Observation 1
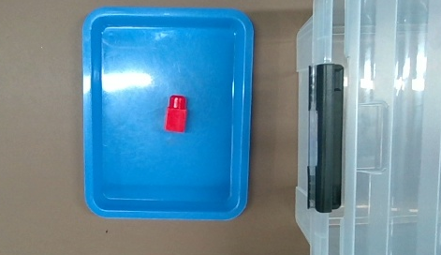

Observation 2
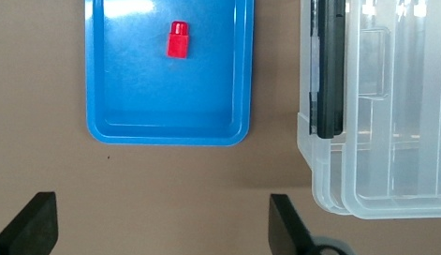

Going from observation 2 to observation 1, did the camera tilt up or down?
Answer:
Up.
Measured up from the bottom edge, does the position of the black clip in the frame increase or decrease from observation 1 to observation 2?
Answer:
Increase.
